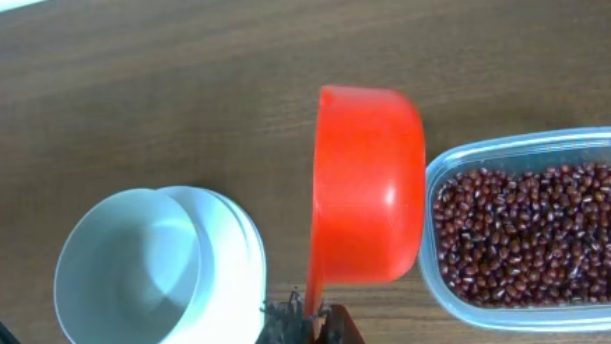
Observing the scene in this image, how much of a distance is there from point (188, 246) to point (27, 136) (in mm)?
288

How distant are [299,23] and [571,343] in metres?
0.37

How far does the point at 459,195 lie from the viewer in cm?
30.8

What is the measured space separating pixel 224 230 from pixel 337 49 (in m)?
0.21

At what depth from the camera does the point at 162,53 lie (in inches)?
19.87

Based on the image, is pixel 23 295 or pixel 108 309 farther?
pixel 23 295

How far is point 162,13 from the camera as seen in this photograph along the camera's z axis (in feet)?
1.73

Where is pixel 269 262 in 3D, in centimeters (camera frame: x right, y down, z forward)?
(-3.1, 7.6, 38.8)

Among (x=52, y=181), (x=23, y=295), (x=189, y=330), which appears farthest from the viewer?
(x=52, y=181)

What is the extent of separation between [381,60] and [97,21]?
1.175 feet

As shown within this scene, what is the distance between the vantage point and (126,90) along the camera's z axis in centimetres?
50.1

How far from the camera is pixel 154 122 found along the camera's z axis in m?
0.47

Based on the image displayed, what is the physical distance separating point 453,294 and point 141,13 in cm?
46.7

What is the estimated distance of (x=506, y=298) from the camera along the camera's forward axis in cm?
28.0

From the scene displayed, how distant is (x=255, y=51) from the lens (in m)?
0.47

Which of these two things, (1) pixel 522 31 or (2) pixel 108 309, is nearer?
(2) pixel 108 309

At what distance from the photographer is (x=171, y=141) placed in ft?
1.51

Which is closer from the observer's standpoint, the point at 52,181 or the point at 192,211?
the point at 192,211

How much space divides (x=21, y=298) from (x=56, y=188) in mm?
112

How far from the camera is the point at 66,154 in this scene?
49.3 centimetres

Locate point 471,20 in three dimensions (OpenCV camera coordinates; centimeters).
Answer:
(15.5, -14.1, 41.4)

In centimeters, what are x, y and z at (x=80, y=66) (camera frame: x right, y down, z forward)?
(-26.4, -12.4, 53.4)

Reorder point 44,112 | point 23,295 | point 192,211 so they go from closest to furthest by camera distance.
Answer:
point 192,211
point 23,295
point 44,112
